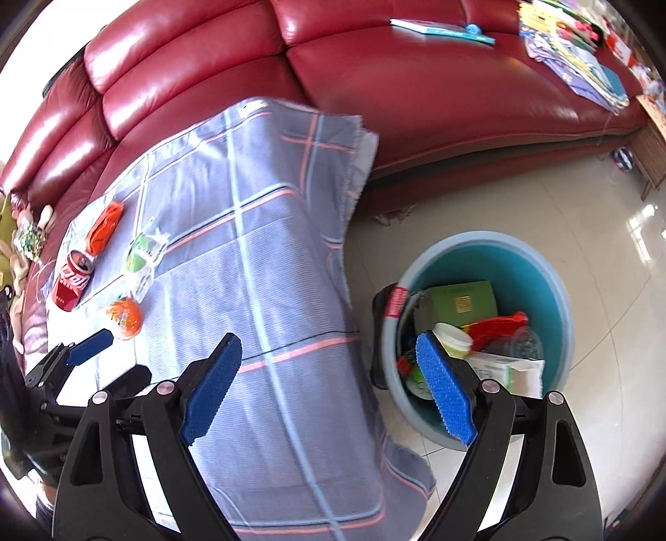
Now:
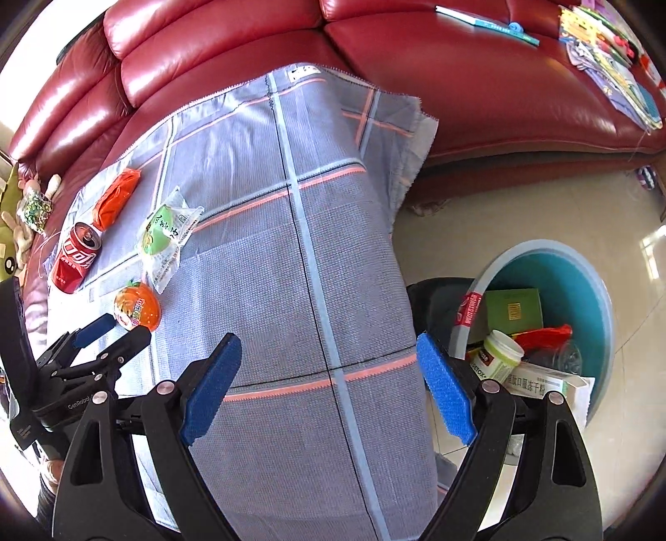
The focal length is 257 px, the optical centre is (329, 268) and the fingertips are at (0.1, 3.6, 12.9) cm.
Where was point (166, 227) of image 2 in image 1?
[142, 250]
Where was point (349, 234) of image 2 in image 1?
[275, 245]
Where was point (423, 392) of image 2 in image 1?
[342, 372]
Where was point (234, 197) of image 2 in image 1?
[195, 223]
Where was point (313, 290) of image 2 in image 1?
[248, 292]
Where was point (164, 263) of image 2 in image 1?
[142, 279]
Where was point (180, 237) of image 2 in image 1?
[154, 258]
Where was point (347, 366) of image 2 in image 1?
[274, 350]
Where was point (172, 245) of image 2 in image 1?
[147, 265]
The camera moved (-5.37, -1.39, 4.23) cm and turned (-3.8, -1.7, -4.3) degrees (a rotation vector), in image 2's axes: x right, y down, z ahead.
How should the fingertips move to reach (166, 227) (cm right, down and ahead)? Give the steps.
In image 1: (142, 250)
Lens distortion: too large to triangulate
Depth by eye ≈ 18.6 cm
Right of the camera ≈ -14.0 cm
Down from the camera ≈ -3.6 cm
From the fingertips = (right, down, depth) − fingertips = (-14.0, -3.6, 18.6) − (0.1, 3.6, 12.9) = (-14.1, -7.2, 5.7) cm
Would closing now pinch that exact spot? no
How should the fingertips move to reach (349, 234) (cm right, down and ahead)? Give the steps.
In image 1: (275, 245)
Lens distortion: small
With the camera's turn undone = (275, 245) rotated by (3.8, 1.7, 4.3) degrees = (285, 224)
Shift in x = 285 − 349 = -64 px
Pixels from centre = 285 − 329 = -44 px
Depth = (focal length × move right − pixels from centre × move ahead) ÷ shift = (257 × (-5.37) − (-44) × 4.23) ÷ (-64) = (-1380.09 − (-186.12)) ÷ (-64) = -1193.97 ÷ (-64) = 18.7 cm
Right of the camera = (x − centre x) × depth ÷ focal length = (349 − 329) × 18.7 ÷ 257 = 1.5 cm
Down from the camera = (y − centre y) × depth ÷ focal length = (234 − 268) × 18.7 ÷ 257 = -2.5 cm
From the fingertips = (right, down, depth) − fingertips = (1.5, -2.5, 18.7) − (0.1, 3.6, 12.9) = (1.4, -6.1, 5.8) cm
Would closing now pinch that exact spot? no
